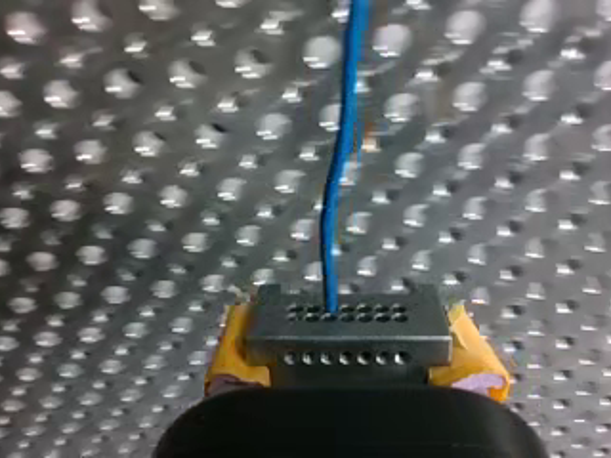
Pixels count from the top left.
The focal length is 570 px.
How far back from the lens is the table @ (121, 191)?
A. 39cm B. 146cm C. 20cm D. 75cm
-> C. 20cm
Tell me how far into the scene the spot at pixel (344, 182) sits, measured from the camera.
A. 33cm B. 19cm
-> B. 19cm
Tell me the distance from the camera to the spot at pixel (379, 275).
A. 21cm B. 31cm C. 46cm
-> A. 21cm
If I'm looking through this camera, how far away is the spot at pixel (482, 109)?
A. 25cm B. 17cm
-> B. 17cm
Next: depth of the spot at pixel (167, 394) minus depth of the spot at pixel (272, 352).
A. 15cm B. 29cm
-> A. 15cm
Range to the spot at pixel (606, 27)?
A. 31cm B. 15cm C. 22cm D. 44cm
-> B. 15cm
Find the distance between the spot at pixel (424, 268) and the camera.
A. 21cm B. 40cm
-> A. 21cm
